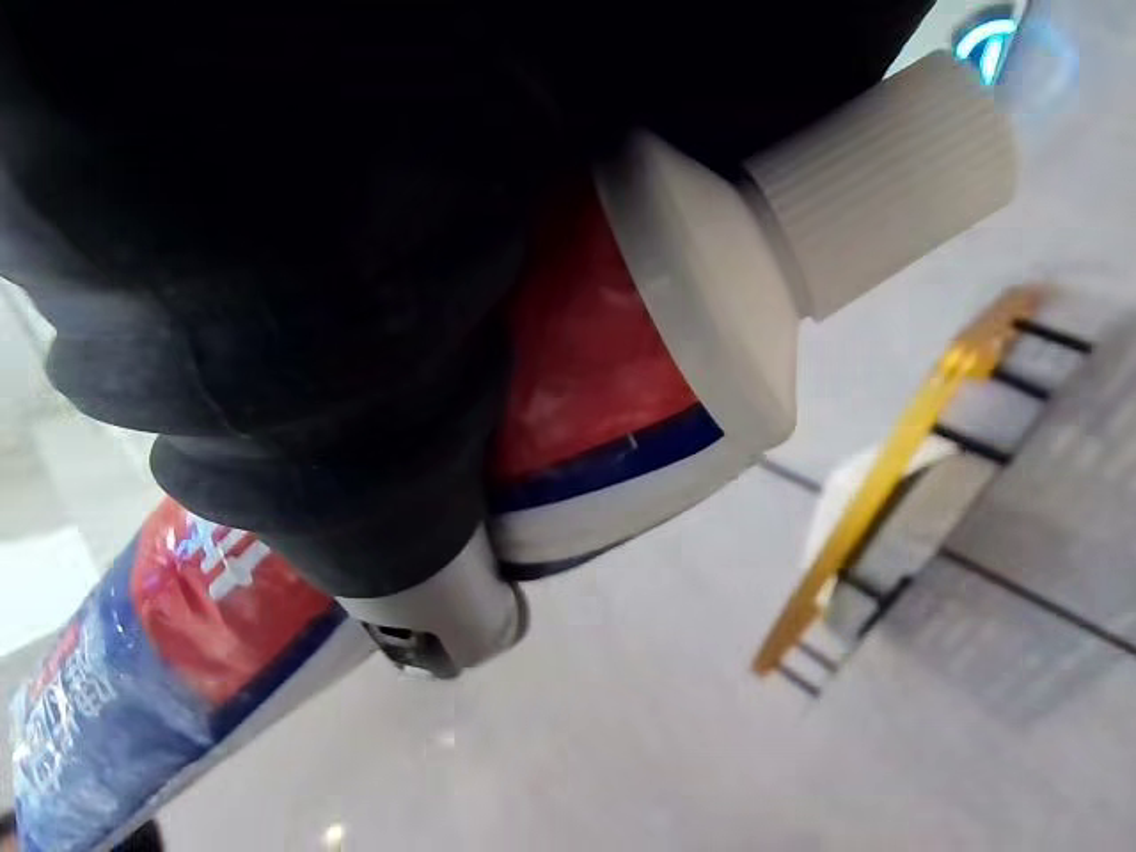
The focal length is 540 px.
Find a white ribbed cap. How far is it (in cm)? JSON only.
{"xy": [906, 167], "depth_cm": 6.8}
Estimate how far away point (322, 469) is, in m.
0.063
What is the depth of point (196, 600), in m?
0.097
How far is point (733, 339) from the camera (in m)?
0.067
